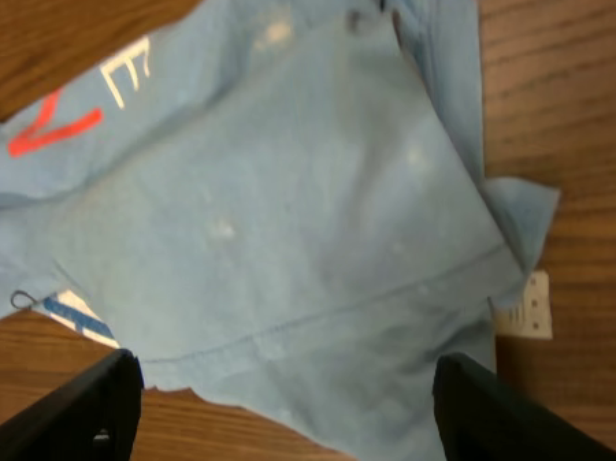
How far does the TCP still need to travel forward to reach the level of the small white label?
7.3 centimetres
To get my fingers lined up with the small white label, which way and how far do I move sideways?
Right: 9.6 centimetres
